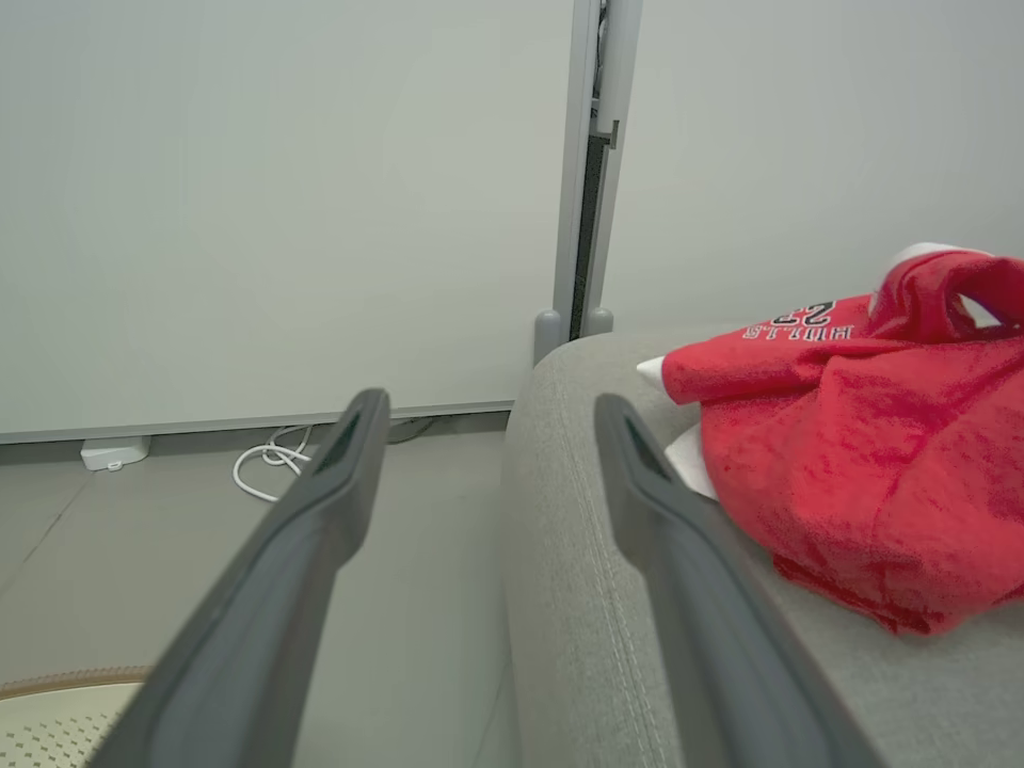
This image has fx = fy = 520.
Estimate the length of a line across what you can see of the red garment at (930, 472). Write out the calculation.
Real size ≈ 17.1 cm
Endpoints: (914, 259), (943, 631)
Size in pixels = √((943 - 914)² + (631 - 259)²) = 373 px
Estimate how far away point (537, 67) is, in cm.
59.6
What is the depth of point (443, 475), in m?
0.827
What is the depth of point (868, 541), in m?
0.198
